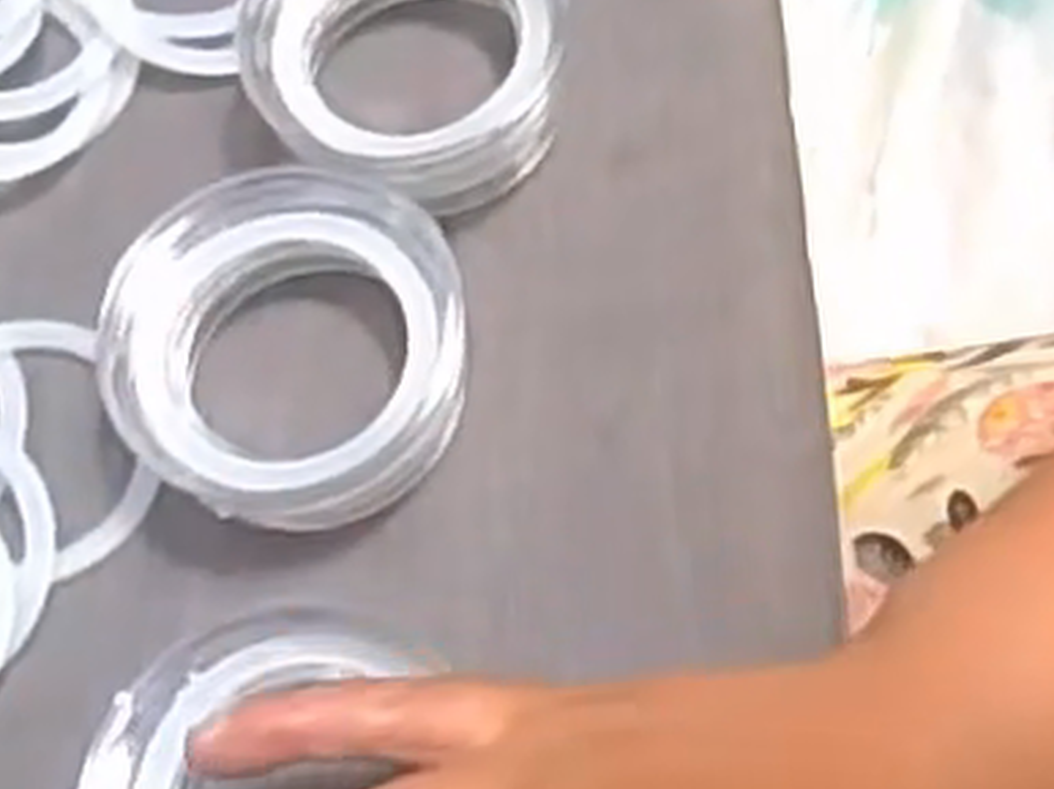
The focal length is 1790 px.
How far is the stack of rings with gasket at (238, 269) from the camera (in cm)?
35.8
